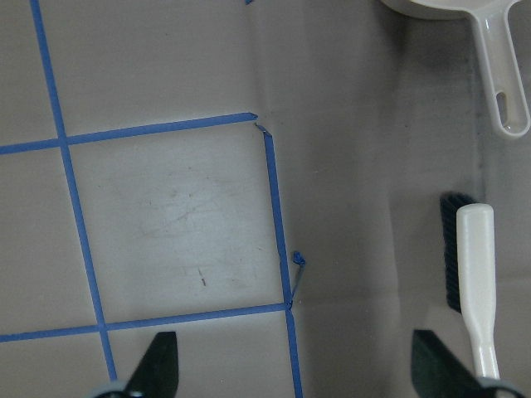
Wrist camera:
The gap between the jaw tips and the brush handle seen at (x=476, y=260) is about 13.2 in.
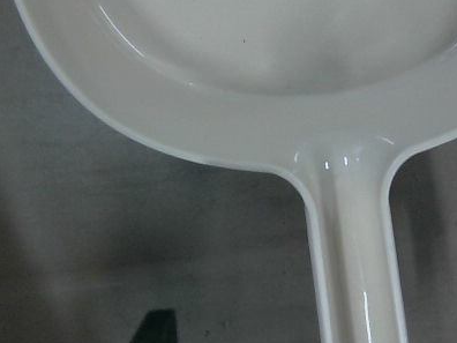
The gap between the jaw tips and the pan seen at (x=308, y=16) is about 5.3 in.
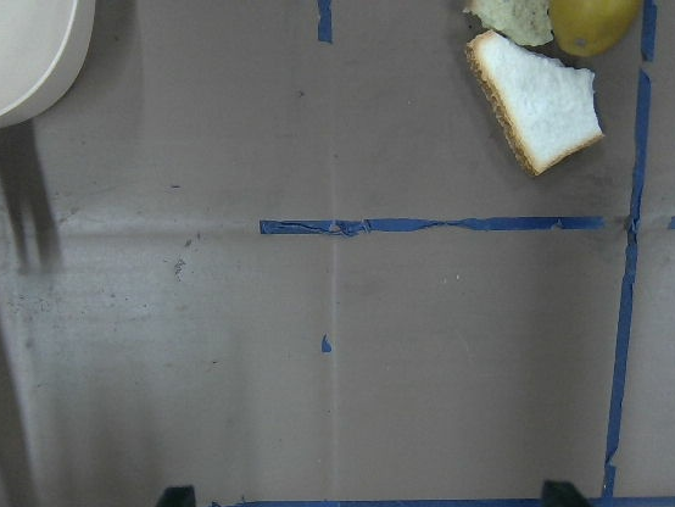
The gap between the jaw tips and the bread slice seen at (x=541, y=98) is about 13.7 in.
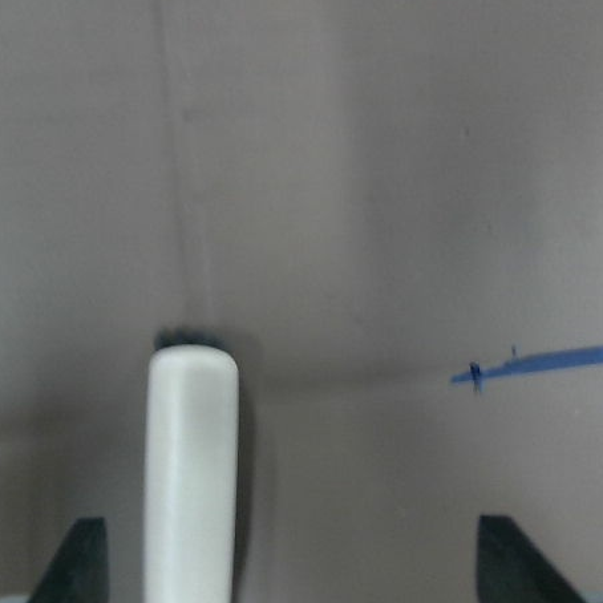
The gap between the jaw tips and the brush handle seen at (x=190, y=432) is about 4.4 in.
